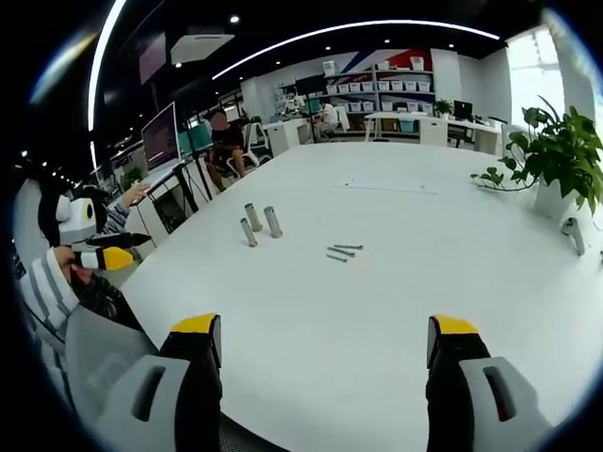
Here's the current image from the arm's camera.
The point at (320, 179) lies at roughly 24.7 in from the camera.
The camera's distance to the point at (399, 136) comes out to 159.9 in.
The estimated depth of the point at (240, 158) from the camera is 83.1 in.
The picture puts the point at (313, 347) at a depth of 8.4 in.
